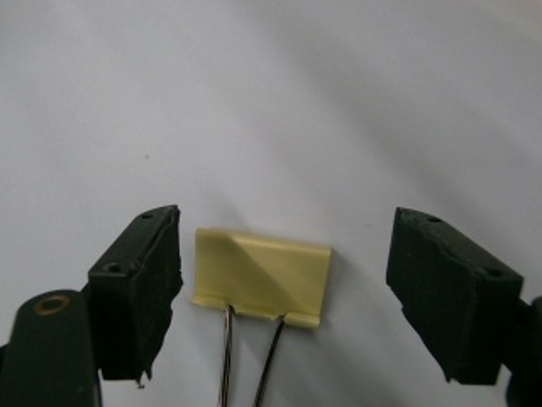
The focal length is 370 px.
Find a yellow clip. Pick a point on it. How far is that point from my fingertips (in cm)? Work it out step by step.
Where the fingertips would meet: pixel (277, 225), depth ≈ 11.2 cm
Yellow clip: pixel (263, 273), depth ≈ 11.7 cm
Forward = object depth - fingertip depth = 11.7 - 11.2 = 0.5 cm
Right of the fingertips ≈ -0.4 cm
Down from the fingertips ≈ 1.6 cm
Straight-line distance = sqrt(forward^2 + right^2 + down^2) = sqrt(0.5^2 + (-0.4)^2 + 1.6^2) = 1.7 cm
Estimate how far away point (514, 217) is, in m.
0.124
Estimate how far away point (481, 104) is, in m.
0.139
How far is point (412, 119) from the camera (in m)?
0.140
